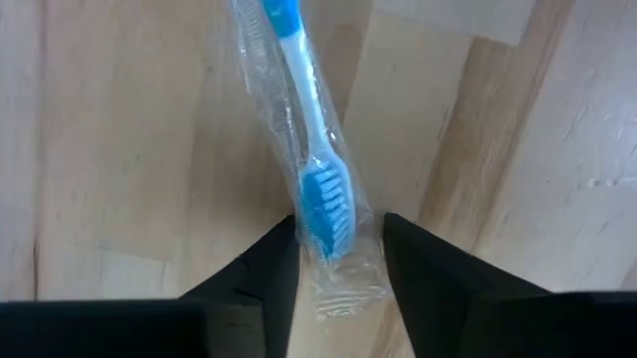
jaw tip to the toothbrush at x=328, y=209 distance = 0.024 m
